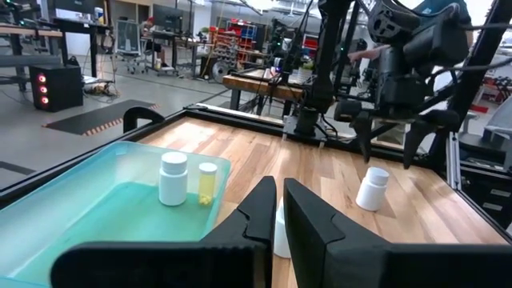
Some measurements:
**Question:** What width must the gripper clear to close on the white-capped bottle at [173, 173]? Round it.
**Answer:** It's about 4 centimeters across.

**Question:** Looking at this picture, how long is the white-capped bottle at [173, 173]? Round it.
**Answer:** 8 centimeters or so.

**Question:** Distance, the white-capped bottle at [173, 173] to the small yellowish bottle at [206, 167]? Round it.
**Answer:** I'd say 5 centimeters.

